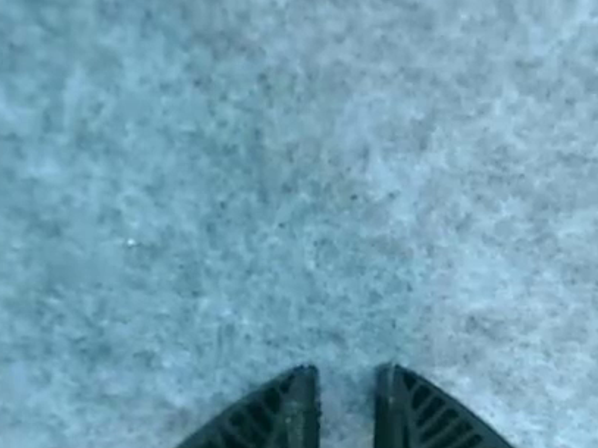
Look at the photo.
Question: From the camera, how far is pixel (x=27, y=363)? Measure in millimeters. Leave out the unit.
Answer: 118

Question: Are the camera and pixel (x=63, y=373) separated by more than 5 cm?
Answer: Yes

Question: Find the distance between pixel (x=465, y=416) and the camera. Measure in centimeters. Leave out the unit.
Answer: 10.1

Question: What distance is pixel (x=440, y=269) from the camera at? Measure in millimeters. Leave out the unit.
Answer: 116

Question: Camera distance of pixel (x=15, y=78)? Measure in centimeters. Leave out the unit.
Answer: 11.7

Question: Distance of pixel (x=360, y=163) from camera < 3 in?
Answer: No

